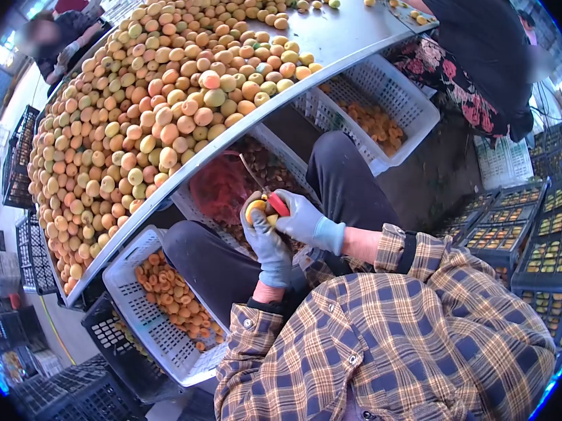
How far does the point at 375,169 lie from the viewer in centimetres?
73.4

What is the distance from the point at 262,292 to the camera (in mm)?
352

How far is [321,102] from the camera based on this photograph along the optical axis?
678mm

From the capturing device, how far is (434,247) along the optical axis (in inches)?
10.53

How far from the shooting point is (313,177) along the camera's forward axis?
0.469 meters

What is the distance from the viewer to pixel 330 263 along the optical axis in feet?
1.345

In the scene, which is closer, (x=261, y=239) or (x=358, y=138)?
(x=261, y=239)

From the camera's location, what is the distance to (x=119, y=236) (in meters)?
0.408

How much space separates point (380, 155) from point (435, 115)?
12.71 inches

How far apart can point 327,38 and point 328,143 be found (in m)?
0.398

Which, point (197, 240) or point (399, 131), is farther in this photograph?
point (399, 131)

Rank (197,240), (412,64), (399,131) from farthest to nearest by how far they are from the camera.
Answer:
(399,131) → (412,64) → (197,240)

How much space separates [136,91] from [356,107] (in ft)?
2.802

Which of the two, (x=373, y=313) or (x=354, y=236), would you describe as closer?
(x=373, y=313)

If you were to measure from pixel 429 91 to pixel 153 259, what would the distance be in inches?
55.82

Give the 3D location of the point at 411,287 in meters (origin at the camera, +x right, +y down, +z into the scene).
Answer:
(0.171, 0.102, 0.231)

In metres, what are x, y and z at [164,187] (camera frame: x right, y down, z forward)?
(-0.248, -0.049, 0.412)

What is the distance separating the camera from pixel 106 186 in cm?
40.4

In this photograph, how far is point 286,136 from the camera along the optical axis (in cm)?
92.4

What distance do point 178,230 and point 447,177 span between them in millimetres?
1140

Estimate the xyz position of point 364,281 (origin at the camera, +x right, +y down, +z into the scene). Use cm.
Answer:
(12.0, 10.2, 28.2)

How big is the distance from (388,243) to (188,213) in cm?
53.6

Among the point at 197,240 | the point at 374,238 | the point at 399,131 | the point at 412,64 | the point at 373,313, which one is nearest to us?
the point at 373,313
